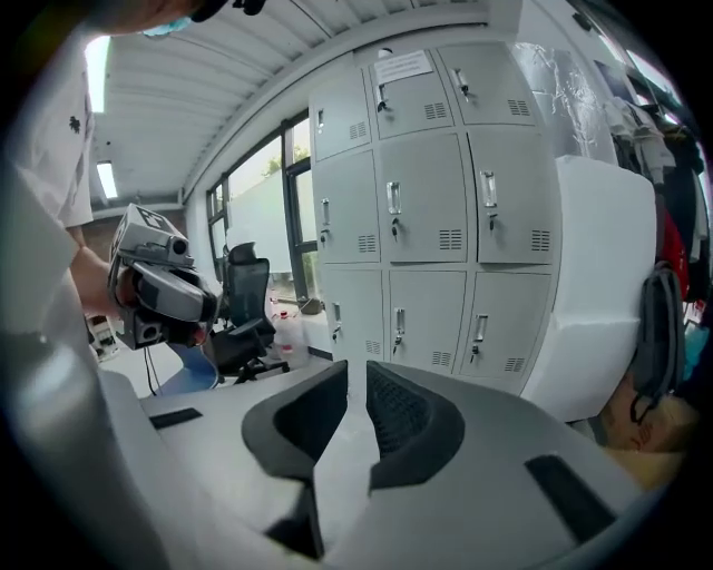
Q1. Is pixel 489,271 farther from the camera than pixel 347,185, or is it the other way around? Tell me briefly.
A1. Pixel 347,185 is more distant.

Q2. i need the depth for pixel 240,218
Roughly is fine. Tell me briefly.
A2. I'd estimate 231 cm.

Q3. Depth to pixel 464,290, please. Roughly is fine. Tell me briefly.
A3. Approximately 51 cm.

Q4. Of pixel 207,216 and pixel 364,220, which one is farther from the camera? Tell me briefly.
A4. The farther one is pixel 207,216.

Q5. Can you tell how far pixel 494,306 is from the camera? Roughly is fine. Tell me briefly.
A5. About 47 cm.

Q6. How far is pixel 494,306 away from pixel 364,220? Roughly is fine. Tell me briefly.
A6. Roughly 55 cm.

